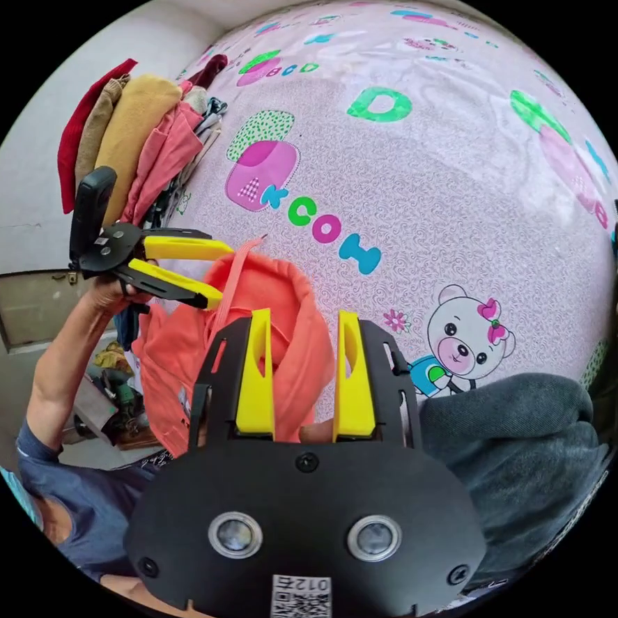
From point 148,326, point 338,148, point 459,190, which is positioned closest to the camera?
point 459,190

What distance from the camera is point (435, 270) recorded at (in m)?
0.206

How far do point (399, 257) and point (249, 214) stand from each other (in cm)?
26.5

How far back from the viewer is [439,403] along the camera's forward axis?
18.9 cm

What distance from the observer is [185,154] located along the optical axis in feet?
1.075

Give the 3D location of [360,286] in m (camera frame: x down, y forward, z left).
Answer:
(-0.029, 0.248, -0.067)

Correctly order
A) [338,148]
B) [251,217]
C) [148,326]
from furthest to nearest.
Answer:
[148,326]
[251,217]
[338,148]

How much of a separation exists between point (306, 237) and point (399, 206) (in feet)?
0.452

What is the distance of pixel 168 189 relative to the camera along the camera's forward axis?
39.2cm

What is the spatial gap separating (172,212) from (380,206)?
0.576 m

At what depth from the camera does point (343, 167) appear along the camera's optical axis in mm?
245

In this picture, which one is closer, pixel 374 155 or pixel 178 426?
pixel 374 155

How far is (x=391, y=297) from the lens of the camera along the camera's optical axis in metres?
0.232

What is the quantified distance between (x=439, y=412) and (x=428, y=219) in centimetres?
23.0

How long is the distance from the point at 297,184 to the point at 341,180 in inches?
2.90

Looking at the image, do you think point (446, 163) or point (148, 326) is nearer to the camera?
point (446, 163)

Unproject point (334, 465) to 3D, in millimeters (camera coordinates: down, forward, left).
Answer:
(43, 44, -8)

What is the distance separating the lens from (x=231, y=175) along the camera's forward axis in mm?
344

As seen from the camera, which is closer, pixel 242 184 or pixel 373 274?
pixel 373 274

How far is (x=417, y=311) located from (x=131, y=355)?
3.872 feet

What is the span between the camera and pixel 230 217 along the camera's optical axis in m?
0.346

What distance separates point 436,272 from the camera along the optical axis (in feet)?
0.673

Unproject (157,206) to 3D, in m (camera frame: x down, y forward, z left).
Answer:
(-0.287, 0.399, 0.420)
